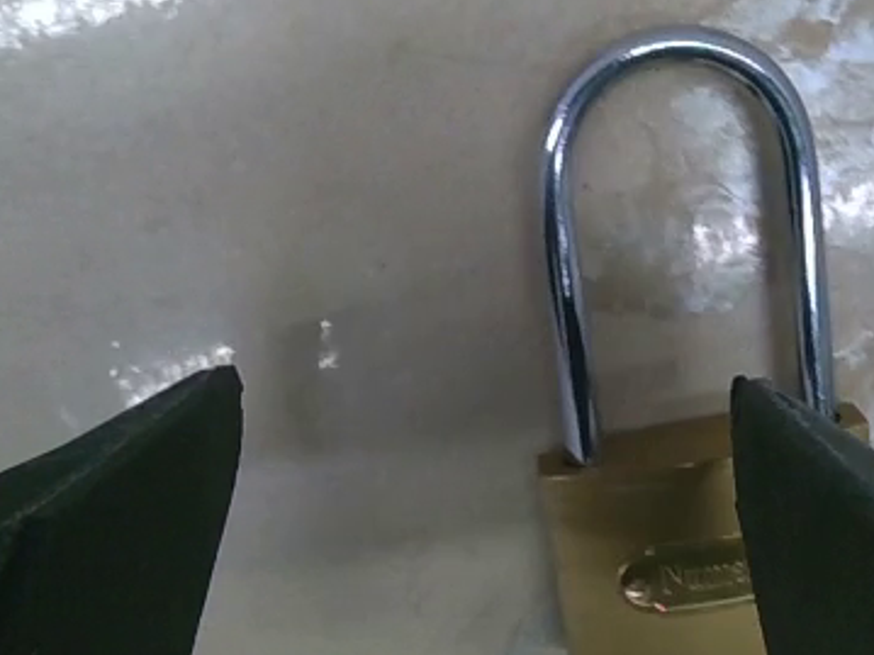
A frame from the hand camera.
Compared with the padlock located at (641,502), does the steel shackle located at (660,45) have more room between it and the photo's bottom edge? yes
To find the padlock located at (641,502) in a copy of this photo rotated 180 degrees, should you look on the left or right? left
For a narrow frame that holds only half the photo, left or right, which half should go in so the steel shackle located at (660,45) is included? right
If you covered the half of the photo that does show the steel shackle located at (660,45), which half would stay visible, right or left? left
